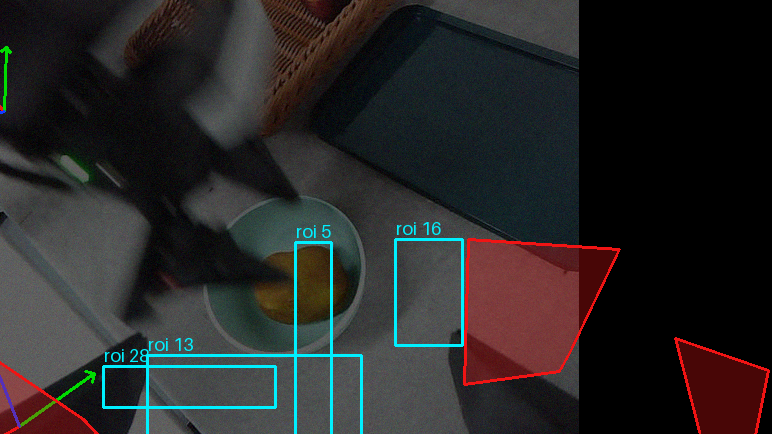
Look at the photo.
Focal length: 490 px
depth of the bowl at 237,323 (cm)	36
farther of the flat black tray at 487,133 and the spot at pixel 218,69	flat black tray at 487,133
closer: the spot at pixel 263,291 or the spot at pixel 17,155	spot at pixel 17,155
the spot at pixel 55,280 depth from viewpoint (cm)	48
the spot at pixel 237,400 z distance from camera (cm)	37
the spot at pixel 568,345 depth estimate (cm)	32
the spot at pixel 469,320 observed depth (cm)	34
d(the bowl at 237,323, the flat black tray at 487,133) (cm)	25
